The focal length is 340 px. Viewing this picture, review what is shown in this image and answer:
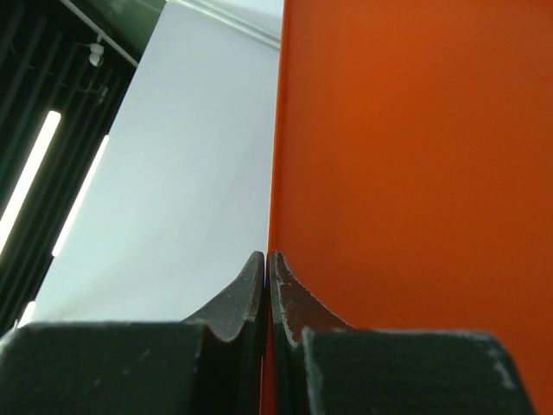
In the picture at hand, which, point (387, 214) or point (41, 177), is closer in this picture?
point (387, 214)

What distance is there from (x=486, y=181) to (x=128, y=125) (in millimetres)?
882

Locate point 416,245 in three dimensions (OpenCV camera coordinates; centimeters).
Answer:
(6.6, 1.6, 15.9)

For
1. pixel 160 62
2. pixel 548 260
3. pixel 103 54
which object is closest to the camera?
pixel 548 260

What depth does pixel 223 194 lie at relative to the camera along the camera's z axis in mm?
881

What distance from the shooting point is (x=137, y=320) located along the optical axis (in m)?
0.917

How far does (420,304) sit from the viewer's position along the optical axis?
0.151 metres

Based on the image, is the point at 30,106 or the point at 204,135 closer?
the point at 204,135

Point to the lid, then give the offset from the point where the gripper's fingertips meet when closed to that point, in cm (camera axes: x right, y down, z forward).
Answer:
(415, 173), offset (7.4, -3.9, 2.3)

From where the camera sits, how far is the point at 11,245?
223.2cm

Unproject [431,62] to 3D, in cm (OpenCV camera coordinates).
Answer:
(9.4, -8.9, 20.3)

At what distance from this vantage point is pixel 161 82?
2.824 feet

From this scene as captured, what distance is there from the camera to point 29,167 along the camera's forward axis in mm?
2110

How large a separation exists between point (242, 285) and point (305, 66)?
0.145 m

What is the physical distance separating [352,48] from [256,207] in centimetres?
69.3

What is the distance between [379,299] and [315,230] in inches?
1.66

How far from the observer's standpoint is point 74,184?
101.16 inches

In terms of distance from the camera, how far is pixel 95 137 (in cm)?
259.1
